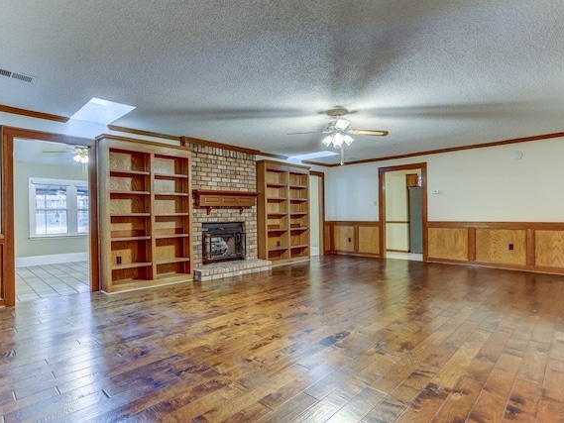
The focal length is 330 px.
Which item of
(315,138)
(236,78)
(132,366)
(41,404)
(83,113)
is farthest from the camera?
(315,138)

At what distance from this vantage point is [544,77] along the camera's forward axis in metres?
3.26

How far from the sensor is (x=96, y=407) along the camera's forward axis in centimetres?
187

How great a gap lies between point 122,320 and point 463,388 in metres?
3.08

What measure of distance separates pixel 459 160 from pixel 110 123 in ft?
21.2

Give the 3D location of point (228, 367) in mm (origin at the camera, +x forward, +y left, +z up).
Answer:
(2354, 383, -1111)

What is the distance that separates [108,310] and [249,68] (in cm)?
306

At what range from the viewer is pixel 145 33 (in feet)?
7.88

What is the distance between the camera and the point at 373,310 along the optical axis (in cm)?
365

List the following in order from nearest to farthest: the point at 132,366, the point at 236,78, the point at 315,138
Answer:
1. the point at 132,366
2. the point at 236,78
3. the point at 315,138

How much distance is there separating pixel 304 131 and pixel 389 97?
1.79 m

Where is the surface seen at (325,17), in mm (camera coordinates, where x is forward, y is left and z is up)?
(2214, -292, 1304)

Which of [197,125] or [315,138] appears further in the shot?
[315,138]

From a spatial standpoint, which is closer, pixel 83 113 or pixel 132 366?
pixel 132 366

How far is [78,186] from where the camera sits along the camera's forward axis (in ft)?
26.9

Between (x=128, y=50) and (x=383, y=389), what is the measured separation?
3.09 meters

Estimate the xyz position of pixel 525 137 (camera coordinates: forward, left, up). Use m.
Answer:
(5.91, -4.35, 1.33)

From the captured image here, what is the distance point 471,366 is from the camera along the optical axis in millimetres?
2333

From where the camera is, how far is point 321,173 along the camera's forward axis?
8.77 m

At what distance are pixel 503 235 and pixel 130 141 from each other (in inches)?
265

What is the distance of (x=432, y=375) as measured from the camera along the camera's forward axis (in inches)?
86.2

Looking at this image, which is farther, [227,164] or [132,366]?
[227,164]

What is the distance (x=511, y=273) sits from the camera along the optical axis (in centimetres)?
573
